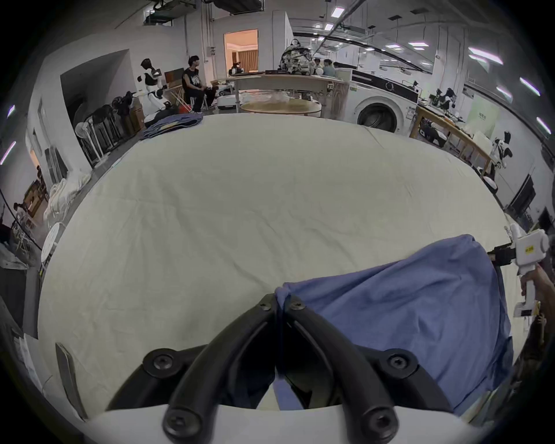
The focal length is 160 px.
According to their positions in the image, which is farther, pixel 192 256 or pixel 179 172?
pixel 179 172

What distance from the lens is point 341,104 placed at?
3.155 ft

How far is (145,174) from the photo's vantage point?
329 millimetres

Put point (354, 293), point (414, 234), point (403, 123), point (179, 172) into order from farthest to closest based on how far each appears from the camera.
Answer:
point (403, 123) → point (179, 172) → point (414, 234) → point (354, 293)

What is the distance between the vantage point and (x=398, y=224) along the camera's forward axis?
0.834 ft

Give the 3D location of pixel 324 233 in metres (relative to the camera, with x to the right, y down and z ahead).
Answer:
(0.070, 0.016, 0.239)

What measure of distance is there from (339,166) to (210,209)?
0.297 metres

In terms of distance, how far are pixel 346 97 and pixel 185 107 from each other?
145.10 inches

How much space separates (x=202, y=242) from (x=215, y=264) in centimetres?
4.2

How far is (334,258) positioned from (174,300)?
0.221 metres

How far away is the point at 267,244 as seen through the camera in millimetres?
224

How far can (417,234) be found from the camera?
23.9 centimetres

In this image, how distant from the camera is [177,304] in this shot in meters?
0.165

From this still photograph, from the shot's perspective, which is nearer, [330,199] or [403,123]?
[330,199]

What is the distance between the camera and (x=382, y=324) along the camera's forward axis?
0.425ft

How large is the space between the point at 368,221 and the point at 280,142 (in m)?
0.310

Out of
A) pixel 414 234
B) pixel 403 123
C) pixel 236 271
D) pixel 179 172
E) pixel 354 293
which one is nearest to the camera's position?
pixel 354 293

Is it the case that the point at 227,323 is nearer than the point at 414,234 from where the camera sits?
Yes

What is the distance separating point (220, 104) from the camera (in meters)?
2.665

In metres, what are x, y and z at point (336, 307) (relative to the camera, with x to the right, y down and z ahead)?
(0.057, 0.084, 0.141)

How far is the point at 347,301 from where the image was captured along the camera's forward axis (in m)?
0.144

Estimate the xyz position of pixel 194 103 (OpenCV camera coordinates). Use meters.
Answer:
(-1.675, -2.400, 2.461)

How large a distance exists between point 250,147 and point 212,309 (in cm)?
37.4
